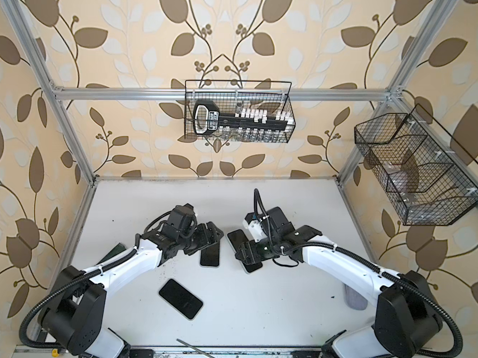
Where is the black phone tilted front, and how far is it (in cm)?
(183, 300), 86.9 cm
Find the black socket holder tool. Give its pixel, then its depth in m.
(248, 124), 0.846 m
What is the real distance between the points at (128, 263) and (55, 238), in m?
0.592
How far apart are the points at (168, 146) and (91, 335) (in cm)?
82.4
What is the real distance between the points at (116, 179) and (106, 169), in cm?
6.4
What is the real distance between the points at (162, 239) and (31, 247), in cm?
50.3
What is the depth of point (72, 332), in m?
0.439
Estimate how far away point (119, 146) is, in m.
1.130
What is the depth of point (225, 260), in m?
0.962
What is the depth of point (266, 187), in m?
1.210
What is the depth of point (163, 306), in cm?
86.5
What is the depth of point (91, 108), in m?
0.996
